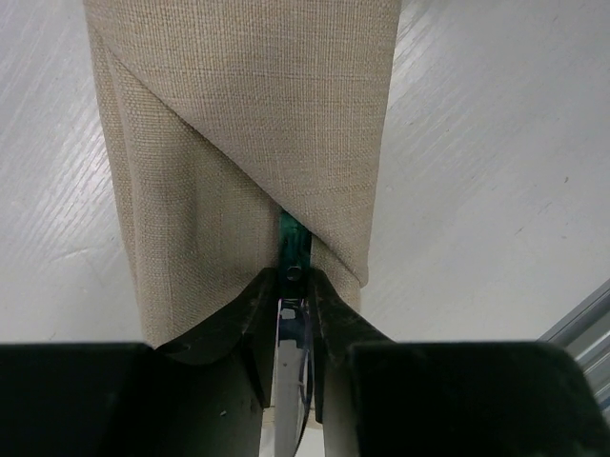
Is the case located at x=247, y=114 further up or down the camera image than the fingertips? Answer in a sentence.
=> The case located at x=247, y=114 is further up in the camera image.
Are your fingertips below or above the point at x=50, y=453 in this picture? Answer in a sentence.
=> In the picture, the fingertips are above the point at x=50, y=453.
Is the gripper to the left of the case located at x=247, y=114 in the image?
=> No.
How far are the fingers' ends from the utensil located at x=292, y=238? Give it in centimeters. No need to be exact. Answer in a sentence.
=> Right now, the utensil located at x=292, y=238 is 2 centimeters from the gripper tips.
